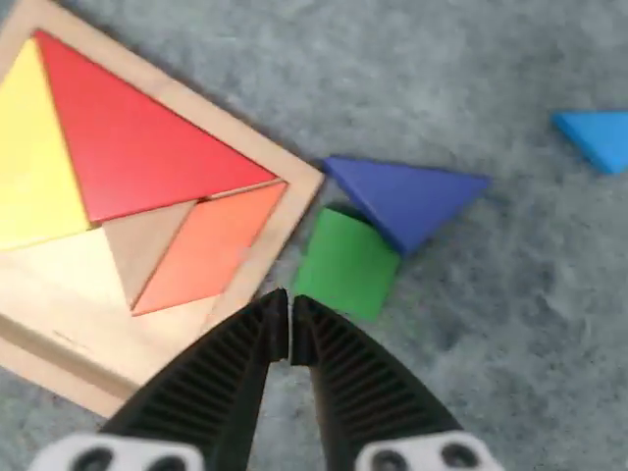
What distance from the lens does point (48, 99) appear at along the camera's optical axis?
15.8 cm

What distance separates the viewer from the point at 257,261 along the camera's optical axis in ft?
0.562

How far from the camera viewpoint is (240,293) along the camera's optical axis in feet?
0.565

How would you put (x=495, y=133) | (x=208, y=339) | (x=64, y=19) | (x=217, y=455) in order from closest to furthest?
(x=217, y=455) < (x=208, y=339) < (x=64, y=19) < (x=495, y=133)

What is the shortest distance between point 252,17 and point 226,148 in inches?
2.04

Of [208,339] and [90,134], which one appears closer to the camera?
[208,339]

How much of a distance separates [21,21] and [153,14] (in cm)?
4.5

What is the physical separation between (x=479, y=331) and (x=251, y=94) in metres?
0.133

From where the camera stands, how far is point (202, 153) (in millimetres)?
164

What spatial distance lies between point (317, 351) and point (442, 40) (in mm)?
134

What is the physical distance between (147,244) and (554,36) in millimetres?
178

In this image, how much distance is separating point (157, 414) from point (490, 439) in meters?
0.162

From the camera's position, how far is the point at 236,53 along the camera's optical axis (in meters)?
0.171

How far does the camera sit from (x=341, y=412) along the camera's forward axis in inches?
3.39

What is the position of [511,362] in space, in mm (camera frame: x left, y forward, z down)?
(-86, 189, 56)

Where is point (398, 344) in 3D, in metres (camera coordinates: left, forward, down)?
(-0.037, 0.185, 0.048)

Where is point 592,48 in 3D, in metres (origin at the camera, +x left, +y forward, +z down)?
(-0.114, 0.179, -0.073)

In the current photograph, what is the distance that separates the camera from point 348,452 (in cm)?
7.7

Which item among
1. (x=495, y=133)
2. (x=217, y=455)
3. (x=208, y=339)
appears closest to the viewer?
(x=217, y=455)

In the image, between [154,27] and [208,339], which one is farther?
[154,27]

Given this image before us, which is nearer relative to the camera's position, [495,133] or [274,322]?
[274,322]

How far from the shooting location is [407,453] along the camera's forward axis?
7.3 cm

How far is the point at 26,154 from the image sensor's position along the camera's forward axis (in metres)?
0.159
